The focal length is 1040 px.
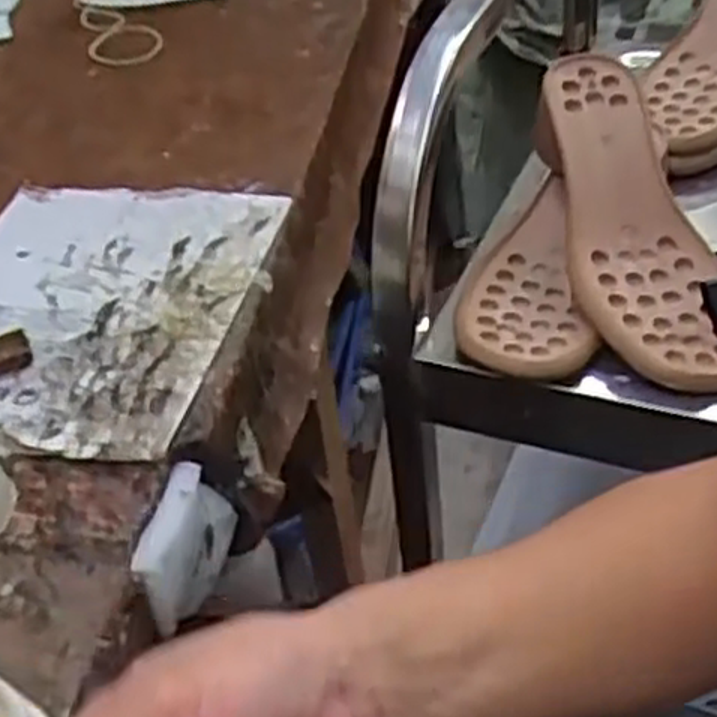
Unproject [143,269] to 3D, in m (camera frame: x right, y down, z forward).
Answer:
(-0.160, -0.066, 0.778)

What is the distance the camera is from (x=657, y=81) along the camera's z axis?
79.8cm

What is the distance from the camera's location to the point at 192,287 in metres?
0.753

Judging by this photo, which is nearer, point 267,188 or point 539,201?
point 539,201

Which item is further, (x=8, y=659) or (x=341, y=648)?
(x=8, y=659)

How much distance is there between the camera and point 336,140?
92.5 centimetres

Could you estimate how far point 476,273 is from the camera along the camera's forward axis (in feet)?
2.150

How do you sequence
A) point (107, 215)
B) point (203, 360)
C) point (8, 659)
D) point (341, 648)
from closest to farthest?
point (341, 648) < point (8, 659) < point (203, 360) < point (107, 215)

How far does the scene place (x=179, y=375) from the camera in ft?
2.198

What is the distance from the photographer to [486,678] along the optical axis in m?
0.360

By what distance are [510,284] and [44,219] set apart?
39.5cm

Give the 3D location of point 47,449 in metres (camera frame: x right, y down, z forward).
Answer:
(-0.190, 0.056, 0.639)

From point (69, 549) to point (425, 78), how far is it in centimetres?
33.8

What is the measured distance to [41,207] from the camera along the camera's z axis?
0.853 m

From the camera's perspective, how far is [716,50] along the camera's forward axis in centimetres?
78.8

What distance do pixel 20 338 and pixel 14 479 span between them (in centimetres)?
11.6

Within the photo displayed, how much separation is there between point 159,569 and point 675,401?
0.303 m

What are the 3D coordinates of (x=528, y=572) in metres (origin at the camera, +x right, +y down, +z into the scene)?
(0.064, 0.080, 0.389)

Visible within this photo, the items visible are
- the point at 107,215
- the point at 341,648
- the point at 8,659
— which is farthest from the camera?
the point at 107,215

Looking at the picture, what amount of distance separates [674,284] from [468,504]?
823mm

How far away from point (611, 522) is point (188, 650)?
18.5 centimetres

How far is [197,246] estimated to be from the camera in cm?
78.9

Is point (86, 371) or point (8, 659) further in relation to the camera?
point (86, 371)
